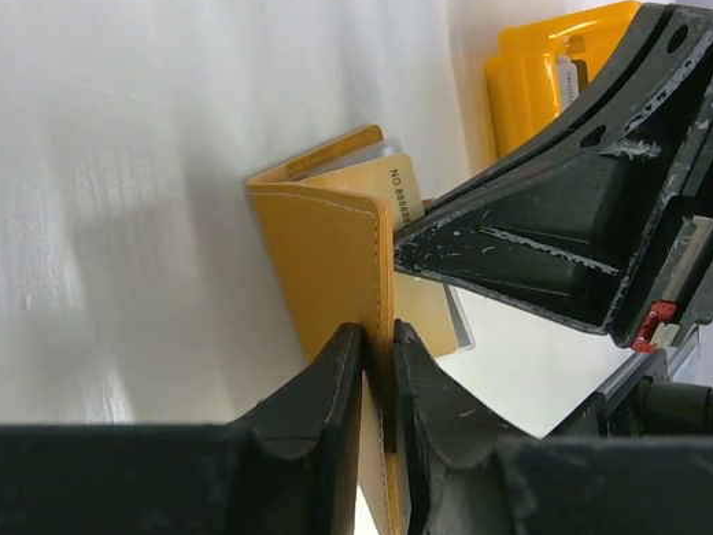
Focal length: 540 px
What depth would a depth sensor at the camera report for the point at <695, 312> in millimetres? Number only.
161
When you look at this photo, can you tell me which of the two, the point at <595, 30> or the point at <213, 408>, is positioned farther away from the camera that took it?
point at <595, 30>
When you look at this photo, can you tell me which of the two, the point at <409, 65> or the point at <51, 114>, is positioned farther away from the camera that took it?
point at <409, 65>
The point at <213, 408> is how far from the point at <51, 114> in millimetres? Number only.
101
Compare the depth of the point at <50, 335> and the point at <624, 8>. Which is farther?
point at <624, 8>
